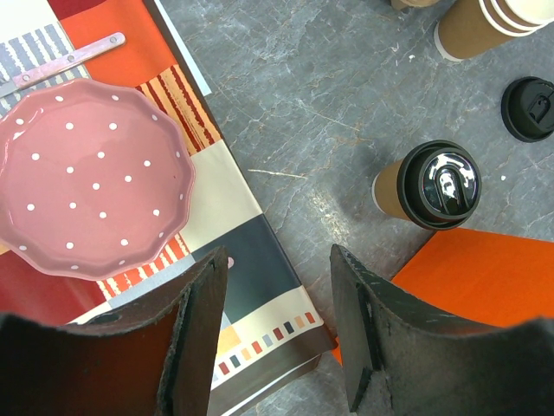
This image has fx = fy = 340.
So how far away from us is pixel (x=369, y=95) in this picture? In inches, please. 16.4 inches
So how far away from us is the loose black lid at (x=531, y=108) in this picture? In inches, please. 17.4 inches
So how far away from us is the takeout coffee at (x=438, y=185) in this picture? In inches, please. 12.5 inches
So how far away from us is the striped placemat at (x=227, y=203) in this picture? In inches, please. 14.8 inches
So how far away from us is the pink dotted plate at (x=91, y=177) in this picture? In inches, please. 13.5 inches
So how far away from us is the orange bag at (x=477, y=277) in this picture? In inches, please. 12.5 inches
